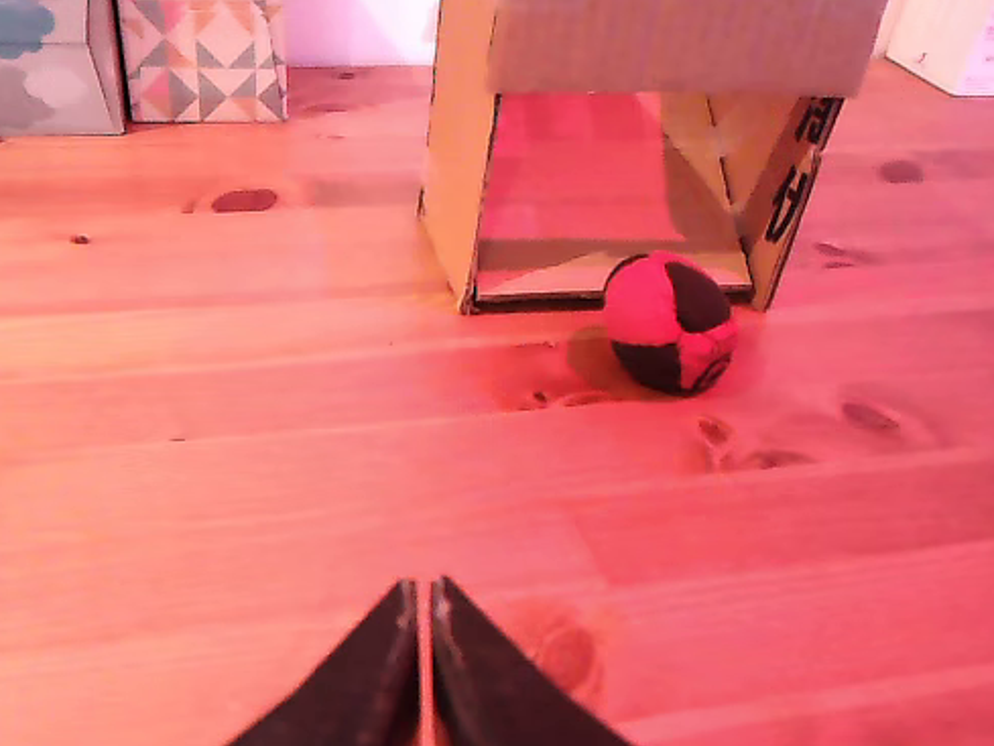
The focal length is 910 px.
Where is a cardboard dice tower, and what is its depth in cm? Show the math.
Position in the image: (649, 70)
Edge pixels: (431, 110), (838, 110)
Span in pixels = 838 - 431 = 407 px
Physical span ≈ 18.0 cm
Depth = focal length * physical span / span in pixels = 910 * 18.0 / 407 = 40.2 cm
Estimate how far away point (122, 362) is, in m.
0.388
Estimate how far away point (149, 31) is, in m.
0.566
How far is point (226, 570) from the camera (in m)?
0.302
